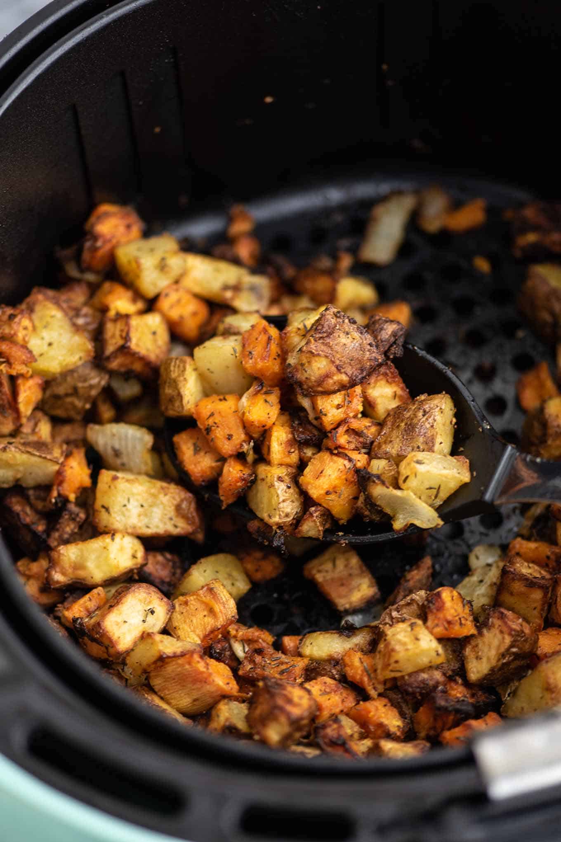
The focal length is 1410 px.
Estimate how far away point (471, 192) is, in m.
0.467
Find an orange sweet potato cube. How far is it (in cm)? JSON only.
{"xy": [263, 353], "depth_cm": 36.7}
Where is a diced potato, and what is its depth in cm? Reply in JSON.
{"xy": [143, 506], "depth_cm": 38.0}
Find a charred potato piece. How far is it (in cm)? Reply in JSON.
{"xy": [332, 355], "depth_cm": 35.7}
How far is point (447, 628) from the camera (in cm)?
35.7
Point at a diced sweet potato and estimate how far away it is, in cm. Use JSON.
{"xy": [342, 577], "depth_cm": 38.3}
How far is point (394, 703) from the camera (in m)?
0.357
